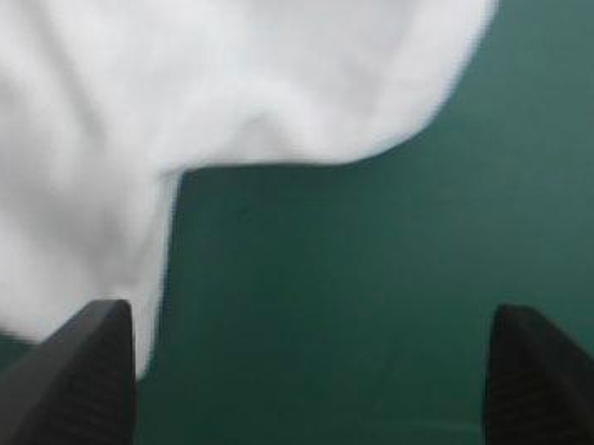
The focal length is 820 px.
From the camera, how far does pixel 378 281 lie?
0.733 feet

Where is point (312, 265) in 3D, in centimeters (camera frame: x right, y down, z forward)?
(0.4, 1.1, 22.1)

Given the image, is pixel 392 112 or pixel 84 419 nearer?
pixel 84 419

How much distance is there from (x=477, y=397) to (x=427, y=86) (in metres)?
0.09

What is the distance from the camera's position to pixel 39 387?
0.309 ft

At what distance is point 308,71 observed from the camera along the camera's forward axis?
0.20m

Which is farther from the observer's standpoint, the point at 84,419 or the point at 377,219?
the point at 377,219

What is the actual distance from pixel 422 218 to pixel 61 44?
0.10 m

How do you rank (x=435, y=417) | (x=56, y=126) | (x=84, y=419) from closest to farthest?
1. (x=84, y=419)
2. (x=56, y=126)
3. (x=435, y=417)

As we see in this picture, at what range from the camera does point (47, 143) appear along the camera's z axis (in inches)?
7.80

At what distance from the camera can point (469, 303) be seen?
22.6 centimetres

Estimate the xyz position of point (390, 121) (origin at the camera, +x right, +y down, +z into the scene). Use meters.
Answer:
(0.024, -0.026, 0.208)

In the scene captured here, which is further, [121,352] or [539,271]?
[539,271]

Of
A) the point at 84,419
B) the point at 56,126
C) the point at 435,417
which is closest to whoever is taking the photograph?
the point at 84,419

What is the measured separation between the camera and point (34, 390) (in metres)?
0.09

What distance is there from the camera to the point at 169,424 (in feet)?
0.77

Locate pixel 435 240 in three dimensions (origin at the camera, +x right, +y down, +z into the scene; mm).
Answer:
(37, 5, 220)

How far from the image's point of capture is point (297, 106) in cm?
20.5

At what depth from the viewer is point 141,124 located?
0.662ft

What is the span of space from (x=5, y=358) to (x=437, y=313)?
0.12m

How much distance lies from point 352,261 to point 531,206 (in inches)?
1.94

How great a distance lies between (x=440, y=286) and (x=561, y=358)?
12.1 centimetres

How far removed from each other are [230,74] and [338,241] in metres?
0.05
